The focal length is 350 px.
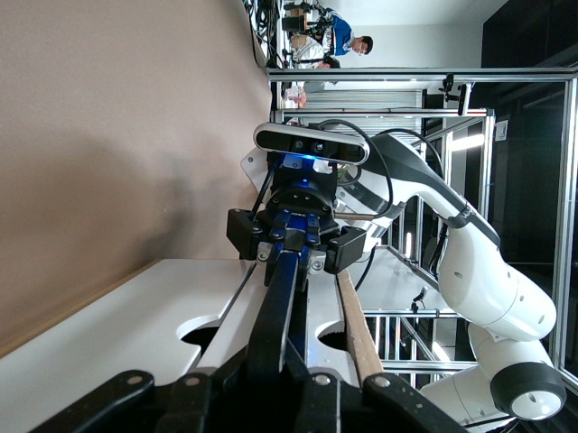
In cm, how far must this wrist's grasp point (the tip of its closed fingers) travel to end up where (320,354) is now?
3.9

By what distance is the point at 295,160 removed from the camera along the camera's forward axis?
1.041 feet

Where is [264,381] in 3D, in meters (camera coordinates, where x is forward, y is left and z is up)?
(0.115, 0.009, -0.053)

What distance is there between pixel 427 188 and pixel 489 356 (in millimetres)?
286

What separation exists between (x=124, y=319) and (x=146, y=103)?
23.9cm

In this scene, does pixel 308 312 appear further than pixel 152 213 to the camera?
No

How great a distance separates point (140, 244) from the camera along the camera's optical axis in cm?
35.4

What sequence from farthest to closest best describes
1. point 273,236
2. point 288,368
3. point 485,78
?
point 485,78 → point 273,236 → point 288,368

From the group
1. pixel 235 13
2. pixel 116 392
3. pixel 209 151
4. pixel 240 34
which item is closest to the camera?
pixel 116 392

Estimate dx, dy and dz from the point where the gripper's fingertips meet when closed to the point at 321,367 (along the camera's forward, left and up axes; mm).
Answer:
(13, -25, -13)

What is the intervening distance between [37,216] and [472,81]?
144.8 cm

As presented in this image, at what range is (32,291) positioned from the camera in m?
0.215

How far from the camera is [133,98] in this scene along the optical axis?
0.336 m

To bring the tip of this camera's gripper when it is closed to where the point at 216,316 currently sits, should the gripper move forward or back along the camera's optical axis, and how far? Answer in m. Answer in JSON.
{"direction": "forward", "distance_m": 0.072}

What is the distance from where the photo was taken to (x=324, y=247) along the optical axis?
0.295 metres

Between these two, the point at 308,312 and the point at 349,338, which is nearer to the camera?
the point at 349,338

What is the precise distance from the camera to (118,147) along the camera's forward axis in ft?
1.027

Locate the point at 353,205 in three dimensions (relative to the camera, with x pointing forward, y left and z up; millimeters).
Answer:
(483, -85, 21)

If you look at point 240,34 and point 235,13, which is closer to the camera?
point 235,13

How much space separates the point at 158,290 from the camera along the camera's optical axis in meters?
0.283

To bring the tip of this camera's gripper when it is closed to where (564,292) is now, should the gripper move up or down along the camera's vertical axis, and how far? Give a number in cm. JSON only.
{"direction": "down", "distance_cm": 22.5}

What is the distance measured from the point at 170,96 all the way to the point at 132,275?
0.739 feet

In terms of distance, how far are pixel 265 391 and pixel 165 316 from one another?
14.3 centimetres

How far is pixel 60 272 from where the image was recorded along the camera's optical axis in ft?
0.790

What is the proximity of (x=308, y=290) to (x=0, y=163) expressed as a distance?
21.7cm

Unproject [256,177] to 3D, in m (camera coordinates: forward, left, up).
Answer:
(0.365, 0.037, 0.045)

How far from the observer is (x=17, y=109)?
0.204m
